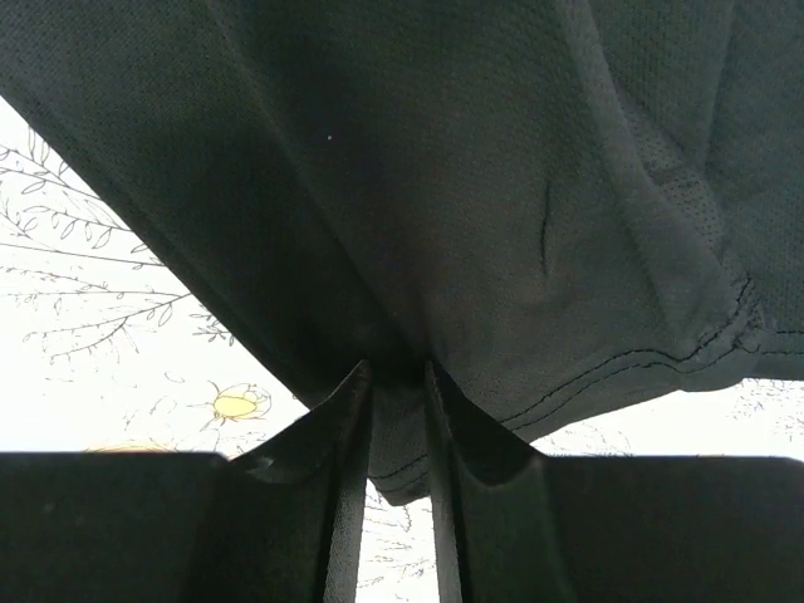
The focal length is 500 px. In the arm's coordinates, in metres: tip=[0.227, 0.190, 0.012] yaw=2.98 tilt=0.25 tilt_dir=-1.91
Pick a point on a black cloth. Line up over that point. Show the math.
Black cloth: pixel (540, 195)
Spot straight below the gripper: (397, 370)
Offset right in the picture ≈ 0.036 m
Offset up in the picture ≈ 0.055 m
Picture right, in the arm's axes = (cos(yaw), sin(yaw)) = (cos(2.98), sin(2.98)) = (-0.987, 0.161)
Picture up, in the arm's axes = (-sin(yaw), cos(yaw)) = (-0.161, -0.987)
Move = offset right * picture right + offset up * picture up = 0.036 * (-0.987, 0.161) + 0.055 * (-0.161, -0.987) = (-0.044, -0.048) m
New position = tip + move = (0.227, 0.190) + (-0.044, -0.048) = (0.183, 0.142) m
Distance to move = sqrt((-0.044)^2 + (-0.048)^2) = 0.065 m
Lined up before the move (within 0.02 m)? 0.065 >= 0.02, so no
